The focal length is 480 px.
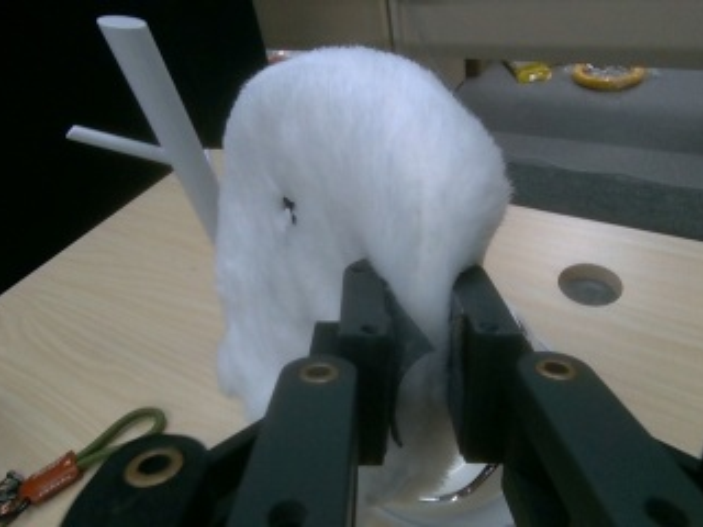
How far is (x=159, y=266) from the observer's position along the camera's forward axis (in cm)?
51.5

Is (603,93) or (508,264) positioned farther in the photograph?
(603,93)

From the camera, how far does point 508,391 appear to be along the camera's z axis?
0.075 metres

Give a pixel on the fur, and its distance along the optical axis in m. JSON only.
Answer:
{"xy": [363, 187], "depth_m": 0.100}

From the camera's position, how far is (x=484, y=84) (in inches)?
85.91

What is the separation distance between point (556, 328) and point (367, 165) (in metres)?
0.320

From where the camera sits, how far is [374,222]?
99 mm

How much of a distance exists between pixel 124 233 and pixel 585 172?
1.488 m

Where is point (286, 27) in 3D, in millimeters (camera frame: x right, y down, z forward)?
(-250, -918, 1856)

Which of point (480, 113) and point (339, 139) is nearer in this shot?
point (339, 139)

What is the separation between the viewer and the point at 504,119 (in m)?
1.928

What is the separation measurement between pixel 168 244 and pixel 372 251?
0.486 m

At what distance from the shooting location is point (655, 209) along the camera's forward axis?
1.400m

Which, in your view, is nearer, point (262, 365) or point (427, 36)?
point (262, 365)

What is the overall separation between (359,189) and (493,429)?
2.11 inches

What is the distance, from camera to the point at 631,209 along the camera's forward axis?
4.665ft

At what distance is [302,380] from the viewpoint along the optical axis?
0.068 metres

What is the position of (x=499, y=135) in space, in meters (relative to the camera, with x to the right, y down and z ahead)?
(0.579, -0.502, 1.843)
